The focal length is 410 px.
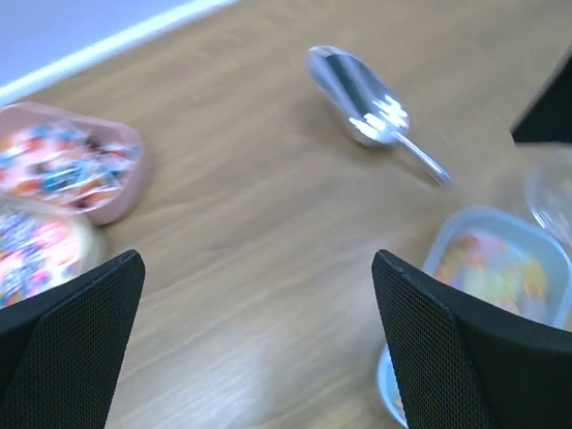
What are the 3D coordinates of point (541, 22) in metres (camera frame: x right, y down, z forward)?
(0.305, -0.230, 0.486)

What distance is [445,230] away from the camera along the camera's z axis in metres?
0.387

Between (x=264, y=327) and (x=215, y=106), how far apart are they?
0.256 metres

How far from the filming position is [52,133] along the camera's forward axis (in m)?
0.451

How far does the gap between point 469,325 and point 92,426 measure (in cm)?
9.9

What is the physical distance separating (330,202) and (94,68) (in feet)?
1.159

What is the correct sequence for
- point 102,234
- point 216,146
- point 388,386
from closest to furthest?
point 388,386 < point 102,234 < point 216,146

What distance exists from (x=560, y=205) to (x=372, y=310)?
209 millimetres

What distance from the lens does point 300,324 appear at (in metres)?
0.362

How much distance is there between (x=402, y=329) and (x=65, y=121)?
441 millimetres

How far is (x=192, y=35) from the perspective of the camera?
517 mm

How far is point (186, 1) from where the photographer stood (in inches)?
21.07

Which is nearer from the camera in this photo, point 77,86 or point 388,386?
point 388,386

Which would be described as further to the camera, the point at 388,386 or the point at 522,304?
the point at 522,304

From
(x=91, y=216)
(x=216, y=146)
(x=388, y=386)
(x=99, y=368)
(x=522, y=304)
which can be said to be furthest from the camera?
(x=216, y=146)

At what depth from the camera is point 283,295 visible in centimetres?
37.3

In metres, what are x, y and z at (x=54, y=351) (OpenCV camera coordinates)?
(-0.052, 0.031, 0.088)

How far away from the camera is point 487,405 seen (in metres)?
0.074

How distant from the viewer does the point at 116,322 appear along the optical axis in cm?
12.3

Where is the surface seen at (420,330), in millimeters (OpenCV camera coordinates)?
(34, 30, 105)

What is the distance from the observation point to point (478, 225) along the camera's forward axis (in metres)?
0.367

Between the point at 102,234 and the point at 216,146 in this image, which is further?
the point at 216,146

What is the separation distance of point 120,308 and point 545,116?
10.24 inches
